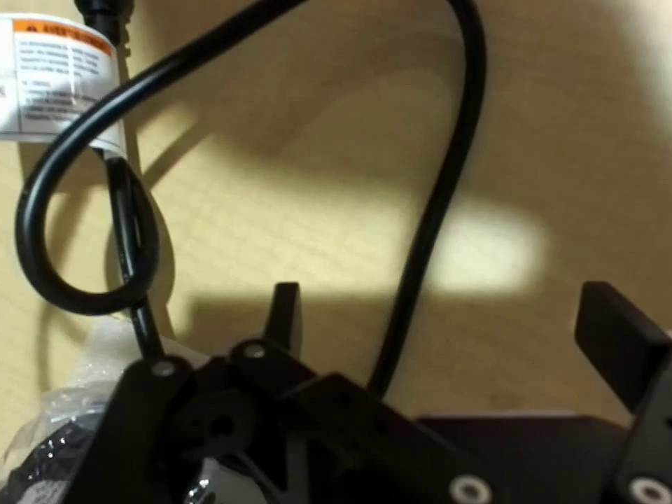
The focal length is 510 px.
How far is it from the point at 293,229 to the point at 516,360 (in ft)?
0.327

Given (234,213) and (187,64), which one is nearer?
(187,64)

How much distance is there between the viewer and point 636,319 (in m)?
0.132

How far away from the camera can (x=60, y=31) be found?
18.2 cm

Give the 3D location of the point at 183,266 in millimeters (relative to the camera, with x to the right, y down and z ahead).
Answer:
(-64, 6, 218)

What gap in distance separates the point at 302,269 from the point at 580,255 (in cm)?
10.5

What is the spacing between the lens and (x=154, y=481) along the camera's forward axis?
80 mm

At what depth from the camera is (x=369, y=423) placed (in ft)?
0.282

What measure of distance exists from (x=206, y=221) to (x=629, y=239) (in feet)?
0.535

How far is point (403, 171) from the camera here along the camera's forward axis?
7.82 inches

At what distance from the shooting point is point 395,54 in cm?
19.8

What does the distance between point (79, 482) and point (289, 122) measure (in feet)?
0.512

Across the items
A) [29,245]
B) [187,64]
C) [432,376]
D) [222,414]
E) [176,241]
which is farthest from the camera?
[176,241]

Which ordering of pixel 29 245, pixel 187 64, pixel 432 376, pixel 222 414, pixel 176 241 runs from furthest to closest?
1. pixel 176 241
2. pixel 432 376
3. pixel 187 64
4. pixel 29 245
5. pixel 222 414

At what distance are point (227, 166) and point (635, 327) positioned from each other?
0.157 meters

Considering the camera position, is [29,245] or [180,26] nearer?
[29,245]

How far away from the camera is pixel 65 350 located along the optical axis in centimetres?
22.8

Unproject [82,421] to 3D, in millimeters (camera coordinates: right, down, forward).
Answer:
(-100, 67, 206)

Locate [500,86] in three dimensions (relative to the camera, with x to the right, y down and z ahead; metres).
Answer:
(0.062, -0.062, 0.191)

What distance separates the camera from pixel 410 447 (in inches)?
3.09

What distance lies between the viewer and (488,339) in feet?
0.634

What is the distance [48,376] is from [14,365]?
18mm

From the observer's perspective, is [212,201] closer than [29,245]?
No
